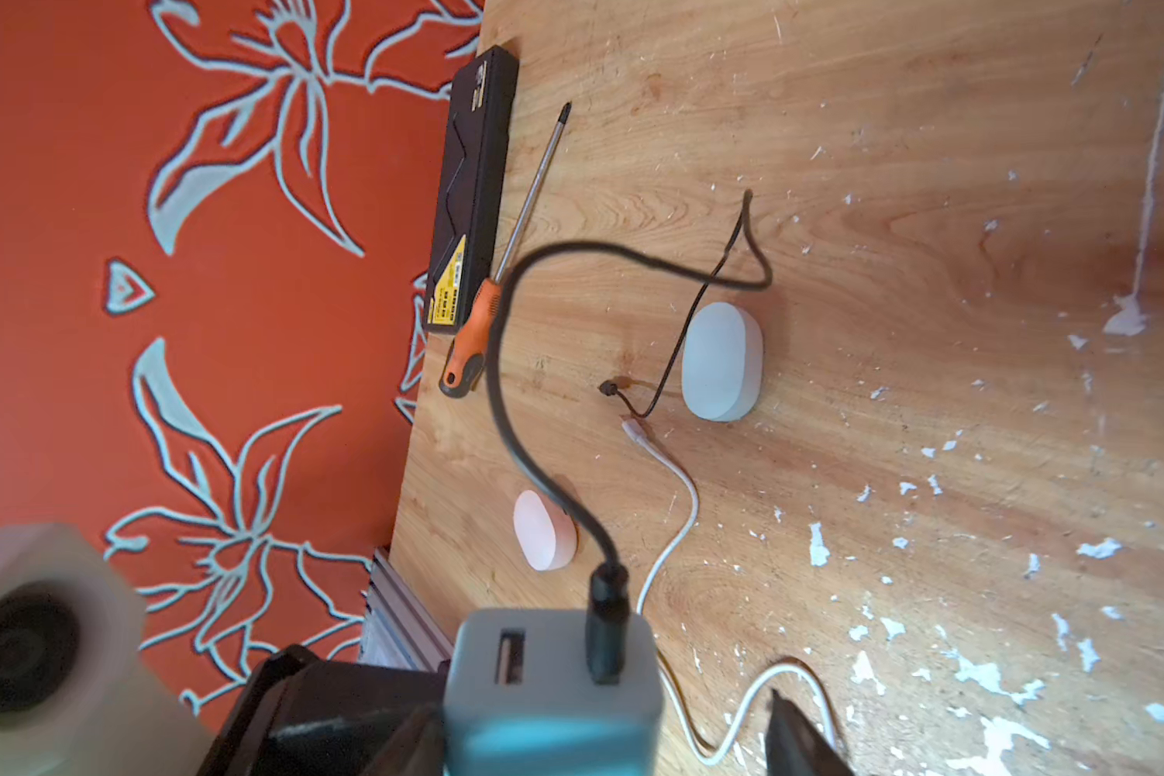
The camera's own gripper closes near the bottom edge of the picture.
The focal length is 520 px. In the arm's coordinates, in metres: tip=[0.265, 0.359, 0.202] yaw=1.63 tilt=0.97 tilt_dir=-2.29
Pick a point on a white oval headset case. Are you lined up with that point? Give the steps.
White oval headset case: pixel (721, 361)
Where the gripper would land, going straight down: (615, 730)
Gap right in the image ≈ -0.080 m, ignoring height (the point only appears right of the landing spot because of the viewpoint)
Gap up in the image ≈ 0.114 m
Image right, in the arm's axes = (cos(yaw), sin(yaw)) = (cos(1.63), sin(1.63)) = (-0.059, 0.998)
Image up, in the arm's axes = (-sin(yaw), cos(yaw)) = (-0.998, -0.059)
Move = gap right × image right + gap up × image up = -0.080 × (-0.059, 0.998) + 0.114 × (-0.998, -0.059) = (-0.109, -0.087) m
New position = tip + move = (0.265, 0.359) + (-0.109, -0.087) = (0.156, 0.272) m
Length of the move = √((-0.109)² + (-0.087)²) = 0.139 m
Lined up (within 0.02 m)? 0.139 ≥ 0.02, so no
